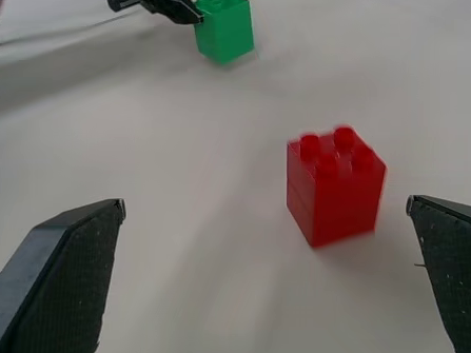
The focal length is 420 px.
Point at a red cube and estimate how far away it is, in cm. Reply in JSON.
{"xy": [335, 172], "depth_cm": 15.9}
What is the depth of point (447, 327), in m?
0.085
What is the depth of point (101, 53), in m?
0.361
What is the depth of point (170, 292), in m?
0.167
